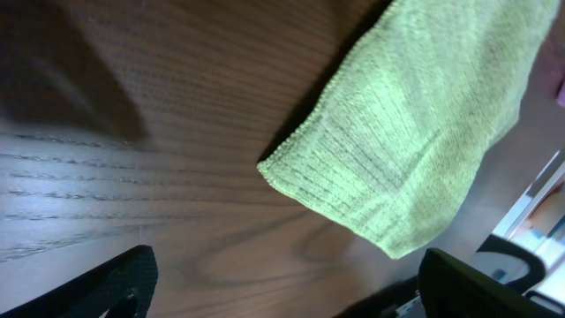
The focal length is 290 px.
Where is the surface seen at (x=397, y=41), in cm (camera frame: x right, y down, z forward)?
(6.3, -6.6, 15.8)

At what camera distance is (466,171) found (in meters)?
0.281

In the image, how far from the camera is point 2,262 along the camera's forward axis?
0.110 metres

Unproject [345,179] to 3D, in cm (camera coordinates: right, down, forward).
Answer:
(4.4, 1.5, 20.7)

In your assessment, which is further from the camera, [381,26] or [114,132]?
[381,26]

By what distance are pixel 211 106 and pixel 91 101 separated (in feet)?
0.143

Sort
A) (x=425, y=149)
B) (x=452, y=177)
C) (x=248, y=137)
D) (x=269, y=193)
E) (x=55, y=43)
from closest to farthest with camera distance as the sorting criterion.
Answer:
(x=55, y=43) → (x=248, y=137) → (x=269, y=193) → (x=425, y=149) → (x=452, y=177)

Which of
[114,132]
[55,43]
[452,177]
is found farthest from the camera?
[452,177]

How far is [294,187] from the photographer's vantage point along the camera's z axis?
18.1 centimetres

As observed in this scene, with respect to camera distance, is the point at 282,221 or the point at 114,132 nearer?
the point at 114,132

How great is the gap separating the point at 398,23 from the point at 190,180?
13.5cm

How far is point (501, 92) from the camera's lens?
23.9 cm

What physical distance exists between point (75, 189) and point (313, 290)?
0.852 feet

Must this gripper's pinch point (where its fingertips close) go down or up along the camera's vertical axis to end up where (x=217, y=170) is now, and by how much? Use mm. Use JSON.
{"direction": "up", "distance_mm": 28}

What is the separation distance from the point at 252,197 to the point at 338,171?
0.210 feet

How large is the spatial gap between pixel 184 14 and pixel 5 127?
0.067 meters

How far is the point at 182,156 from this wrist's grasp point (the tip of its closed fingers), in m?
0.066

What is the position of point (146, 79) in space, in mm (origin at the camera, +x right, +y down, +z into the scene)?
(-50, -29, 103)

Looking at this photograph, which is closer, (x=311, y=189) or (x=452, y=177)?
(x=311, y=189)

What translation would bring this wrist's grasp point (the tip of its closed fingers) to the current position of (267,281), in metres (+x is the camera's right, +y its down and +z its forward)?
(-0.014, 0.068, 0.142)

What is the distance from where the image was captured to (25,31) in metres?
0.079

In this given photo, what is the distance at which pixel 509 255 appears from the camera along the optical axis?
148.1cm

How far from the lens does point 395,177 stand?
0.248 m

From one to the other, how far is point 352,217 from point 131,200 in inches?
6.97

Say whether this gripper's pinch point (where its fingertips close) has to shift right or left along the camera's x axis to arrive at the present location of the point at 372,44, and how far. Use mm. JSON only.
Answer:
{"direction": "right", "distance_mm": 47}

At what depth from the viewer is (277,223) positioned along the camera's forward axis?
0.654 ft

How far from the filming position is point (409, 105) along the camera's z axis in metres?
0.200
